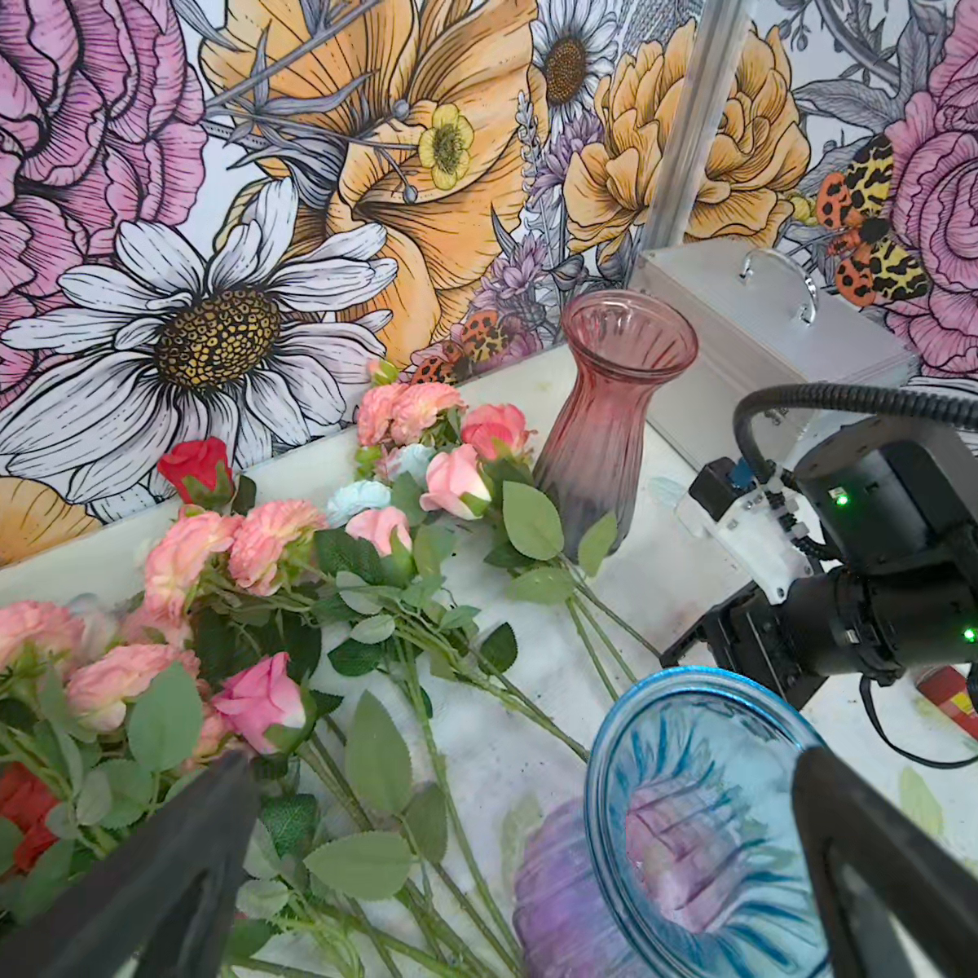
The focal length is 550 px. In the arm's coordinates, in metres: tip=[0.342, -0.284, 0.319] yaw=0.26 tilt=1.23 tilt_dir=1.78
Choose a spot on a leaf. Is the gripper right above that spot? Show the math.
Leaf: at (360, 864)
Spot straight below the gripper: (460, 953)
Error right in the image ≈ -0.060 m
Error up in the image ≈ 0.032 m
Image right, in the arm's axes = (cos(yaw), sin(yaw)) = (cos(0.26), sin(0.26)) = (0.966, 0.257)
Image up, in the arm's axes = (-sin(yaw), cos(yaw)) = (-0.257, 0.966)
Move = error right * image right + error up * image up = -0.060 * (0.966, 0.257) + 0.032 * (-0.257, 0.966) = (-0.066, 0.015) m
New position = tip + move = (0.342, -0.284) + (-0.066, 0.015) = (0.276, -0.269) m
Length of the move = sqrt((-0.066)^2 + 0.015^2) = 0.068 m
Lined up (within 0.02 m)? 0.068 >= 0.02, so no
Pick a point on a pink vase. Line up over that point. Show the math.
Pink vase: at (632, 337)
Spot straight below the gripper: (460, 953)
Error right in the image ≈ 0.090 m
Error up in the image ≈ 0.312 m
Image right, in the arm's axes = (cos(yaw), sin(yaw)) = (cos(0.26), sin(0.26)) = (0.966, 0.257)
Image up, in the arm's axes = (-sin(yaw), cos(yaw)) = (-0.257, 0.966)
Move = error right * image right + error up * image up = 0.090 * (0.966, 0.257) + 0.312 * (-0.257, 0.966) = (0.007, 0.325) m
New position = tip + move = (0.342, -0.284) + (0.007, 0.325) = (0.349, 0.041) m
Length of the move = sqrt(0.007^2 + 0.325^2) = 0.325 m
Lined up before the move (within 0.02 m)? 0.325 >= 0.02, so no
